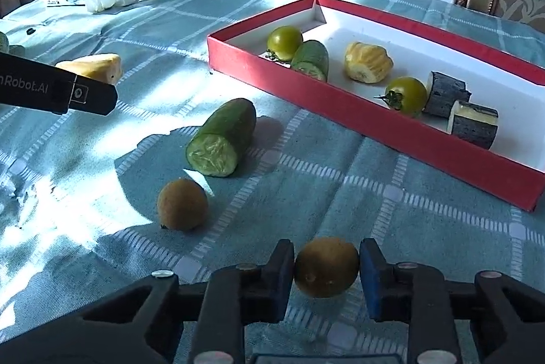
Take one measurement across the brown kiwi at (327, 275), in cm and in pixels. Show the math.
True span ≈ 2.3 cm
Endpoints: (327, 236), (327, 297)
Span in the image = 297 - 236 = 61 px
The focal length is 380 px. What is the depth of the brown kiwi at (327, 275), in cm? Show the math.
Depth = focal length · true span / span in the image = 380 · 2.3 / 61 = 14.3 cm
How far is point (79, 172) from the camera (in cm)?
23.5
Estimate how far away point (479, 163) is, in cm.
24.5
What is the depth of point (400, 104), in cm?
29.7
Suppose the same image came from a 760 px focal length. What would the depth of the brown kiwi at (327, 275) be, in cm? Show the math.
Depth = focal length · true span / span in the image = 760 · 2.3 / 61 = 28.7 cm
